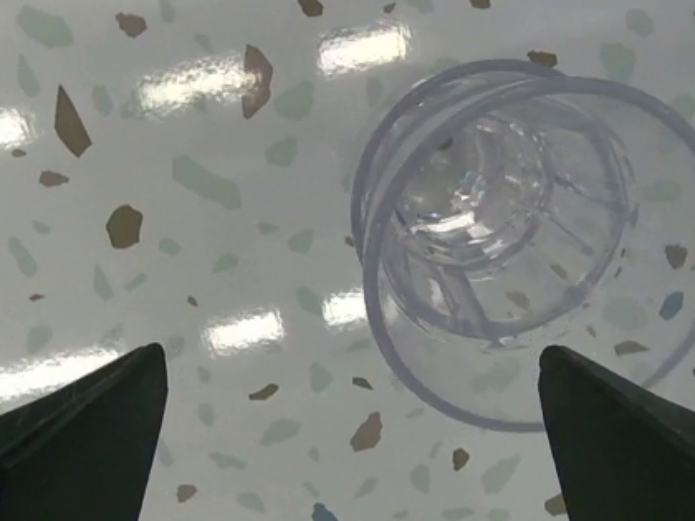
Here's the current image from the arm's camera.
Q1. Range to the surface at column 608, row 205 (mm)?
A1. 289 mm

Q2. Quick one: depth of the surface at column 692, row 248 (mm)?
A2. 299 mm

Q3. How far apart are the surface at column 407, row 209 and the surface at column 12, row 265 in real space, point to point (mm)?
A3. 167 mm

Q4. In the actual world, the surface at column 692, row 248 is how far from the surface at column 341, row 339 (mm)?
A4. 168 mm

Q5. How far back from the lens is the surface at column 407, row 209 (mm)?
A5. 280 mm

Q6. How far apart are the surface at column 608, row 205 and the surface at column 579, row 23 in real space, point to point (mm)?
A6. 79 mm

